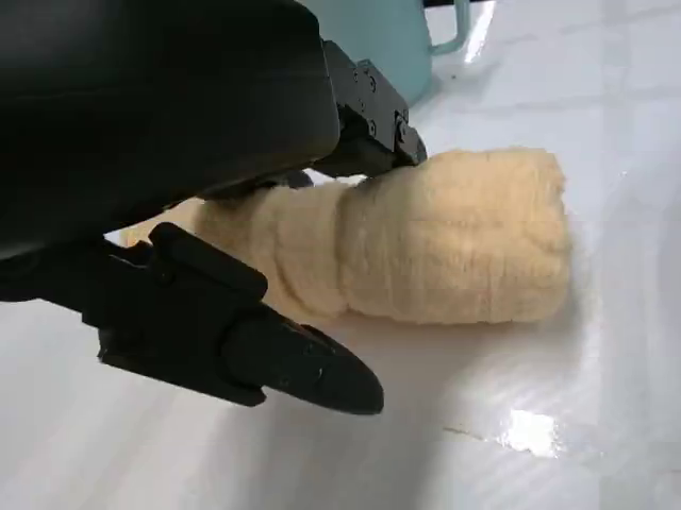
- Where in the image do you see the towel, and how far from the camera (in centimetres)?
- [459, 238], 13 centimetres
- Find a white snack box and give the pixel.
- Not in this picture.
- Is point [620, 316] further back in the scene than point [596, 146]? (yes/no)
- No.
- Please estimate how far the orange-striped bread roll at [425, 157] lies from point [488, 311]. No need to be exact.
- Orange-striped bread roll not found.
